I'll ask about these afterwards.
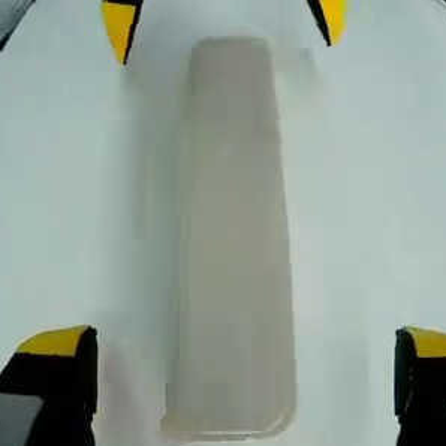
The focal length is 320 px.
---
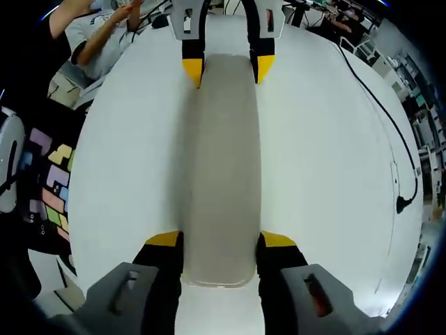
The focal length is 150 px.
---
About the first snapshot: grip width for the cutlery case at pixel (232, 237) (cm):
5.9
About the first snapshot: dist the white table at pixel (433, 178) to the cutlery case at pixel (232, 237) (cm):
14.7
